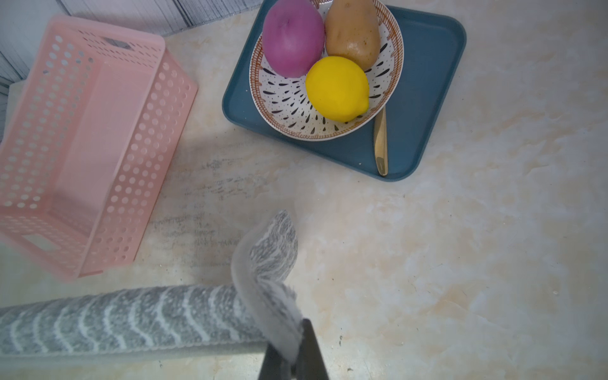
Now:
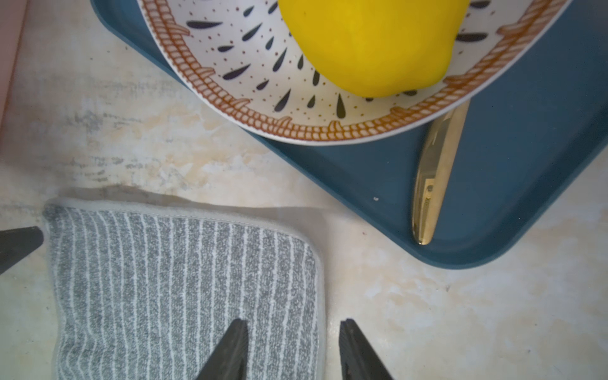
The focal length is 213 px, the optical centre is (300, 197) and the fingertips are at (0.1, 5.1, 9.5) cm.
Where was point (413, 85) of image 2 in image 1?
[359, 113]
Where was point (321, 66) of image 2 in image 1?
[327, 113]
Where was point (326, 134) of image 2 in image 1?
[333, 135]
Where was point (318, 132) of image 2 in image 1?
[329, 135]
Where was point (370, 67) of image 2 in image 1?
[343, 109]
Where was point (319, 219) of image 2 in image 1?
[336, 180]
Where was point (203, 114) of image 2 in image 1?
[273, 148]
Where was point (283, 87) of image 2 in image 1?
[311, 127]
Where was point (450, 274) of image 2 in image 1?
[402, 188]
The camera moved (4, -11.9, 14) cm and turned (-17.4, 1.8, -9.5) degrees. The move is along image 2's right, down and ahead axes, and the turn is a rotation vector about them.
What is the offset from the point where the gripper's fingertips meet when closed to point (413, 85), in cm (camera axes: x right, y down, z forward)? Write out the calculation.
Same point in image 1: (359, 113)
Lens distortion: small, but non-square pixels can throw off triangulation
Depth by eye ≈ 9.2 cm
Right of the camera ≈ 4.9 cm
Down from the camera ≈ -4.5 cm
Offset = (right, down, depth) − fingertips = (4.9, -4.5, 9.2) − (0.1, 5.1, 9.5) = (4.8, -9.6, -0.3) cm
Between the fingers? no
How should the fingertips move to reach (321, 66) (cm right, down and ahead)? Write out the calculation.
Same point in image 1: (327, 113)
Lens distortion: small, but non-square pixels can throw off triangulation
Depth by eye ≈ 9.6 cm
Right of the camera ≈ 0.9 cm
Down from the camera ≈ -5.6 cm
Offset = (right, down, depth) − fingertips = (0.9, -5.6, 9.6) − (0.1, 5.1, 9.5) = (0.8, -10.7, 0.1) cm
Between the fingers? no
